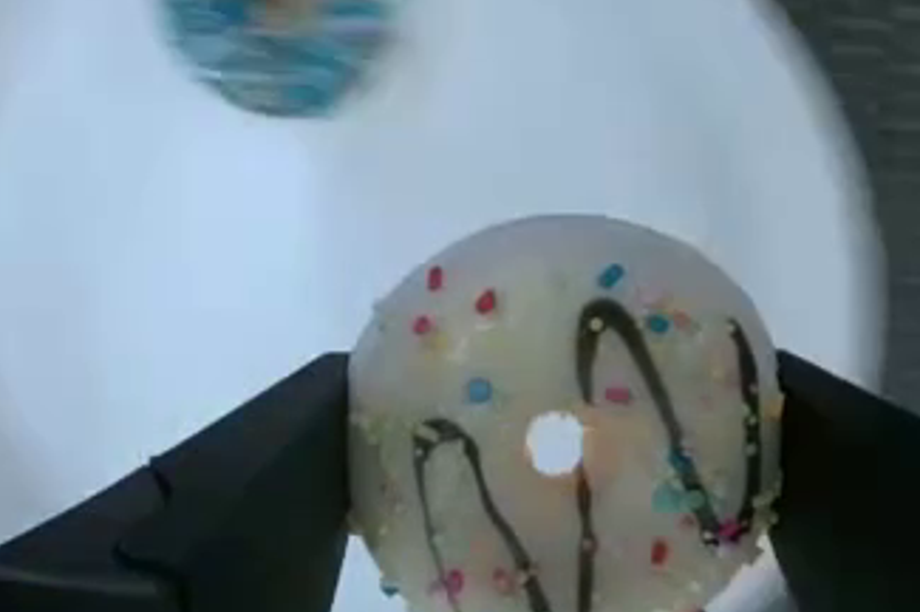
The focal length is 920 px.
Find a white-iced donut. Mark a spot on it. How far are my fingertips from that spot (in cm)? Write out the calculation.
Where the fingertips would meet: pixel (561, 399), depth ≈ 11.0 cm
White-iced donut: pixel (567, 315), depth ≈ 9.2 cm
Ahead = object depth - fingertip depth = 9.2 - 11.0 = -1.8 cm
Right of the fingertips ≈ -0.1 cm
Down from the fingertips ≈ -1.1 cm
Total distance = sqrt(ahead^2 + right^2 + down^2) = sqrt((-1.8)^2 + (-0.1)^2 + (-1.1)^2) = 2.1 cm
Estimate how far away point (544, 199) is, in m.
0.18
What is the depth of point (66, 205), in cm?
18.8
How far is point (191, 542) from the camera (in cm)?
6.3
